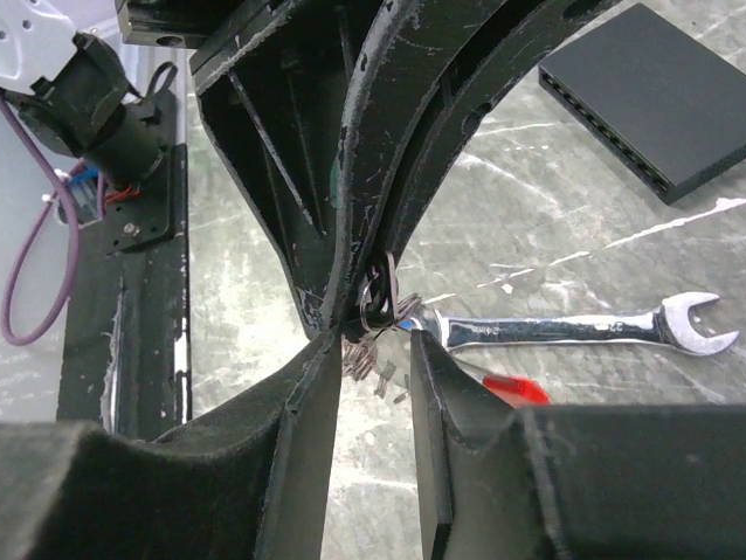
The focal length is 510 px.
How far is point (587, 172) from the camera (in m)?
0.389
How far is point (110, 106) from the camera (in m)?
0.428
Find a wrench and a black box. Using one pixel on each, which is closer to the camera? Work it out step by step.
Wrench: at (661, 326), depth ≈ 32.2 cm
Black box: at (670, 105), depth ≈ 36.8 cm
Comparison: 32.2 < 36.8
Closer: wrench
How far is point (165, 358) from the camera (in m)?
0.412
